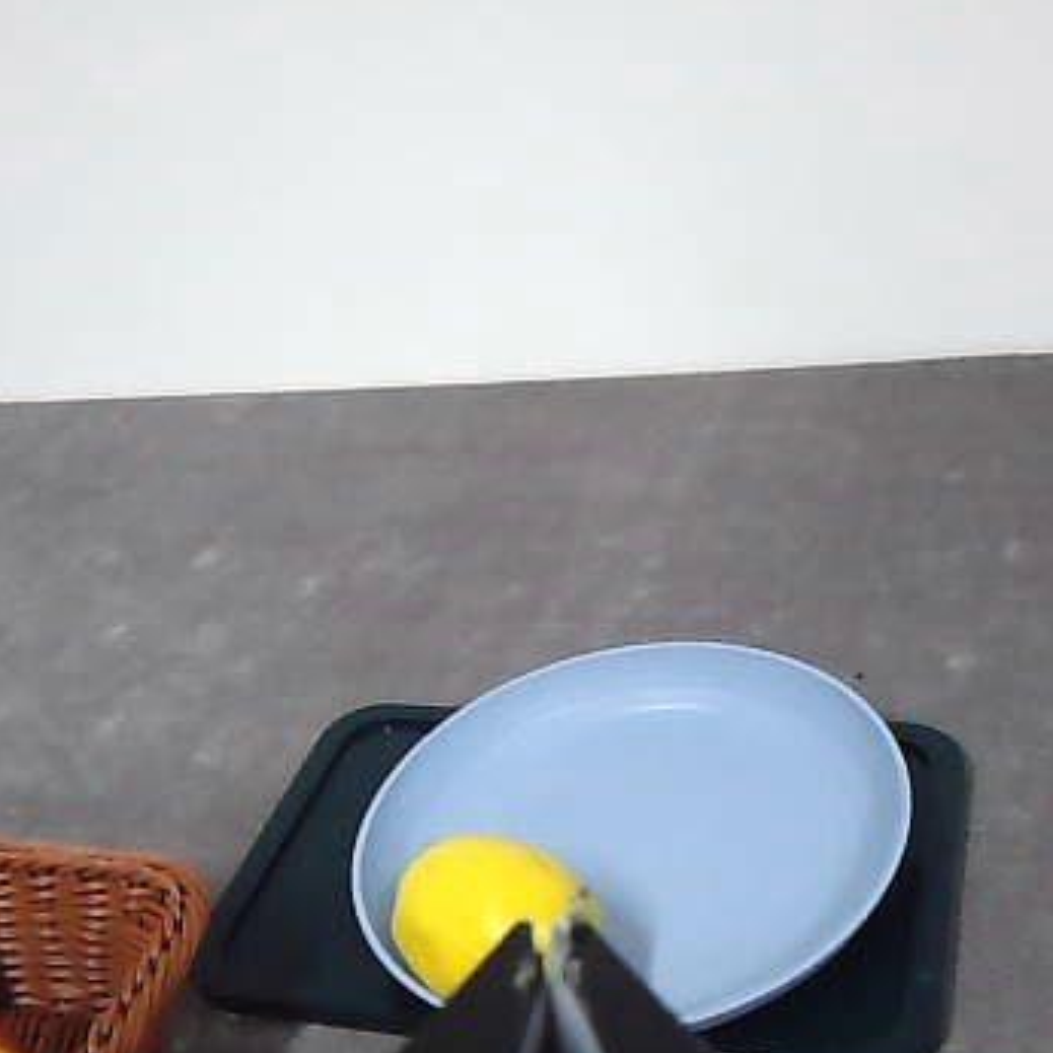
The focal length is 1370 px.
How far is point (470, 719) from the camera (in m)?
0.543
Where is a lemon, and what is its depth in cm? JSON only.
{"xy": [473, 899], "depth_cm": 42.6}
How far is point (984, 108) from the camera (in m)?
0.690
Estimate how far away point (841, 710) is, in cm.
50.2
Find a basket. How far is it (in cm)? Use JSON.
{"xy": [74, 923], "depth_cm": 47.5}
